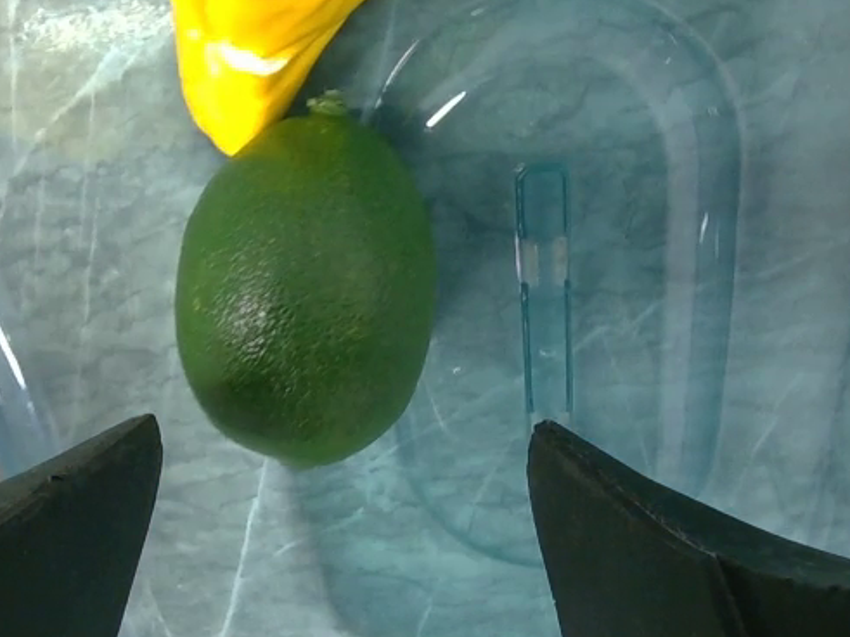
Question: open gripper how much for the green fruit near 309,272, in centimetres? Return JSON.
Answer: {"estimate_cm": 6.9}

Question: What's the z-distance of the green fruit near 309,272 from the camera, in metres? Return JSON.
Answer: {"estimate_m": 0.147}

